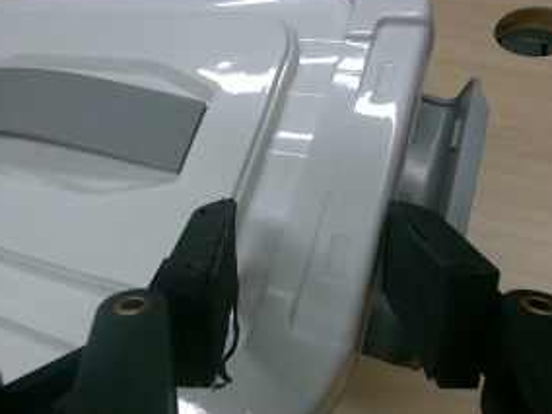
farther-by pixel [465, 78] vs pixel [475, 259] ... 21.1 centimetres
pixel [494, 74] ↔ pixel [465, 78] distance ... 1.8 centimetres
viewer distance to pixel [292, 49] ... 15.3 centimetres
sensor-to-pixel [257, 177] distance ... 12.4 centimetres
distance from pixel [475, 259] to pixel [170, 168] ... 9.9 centimetres
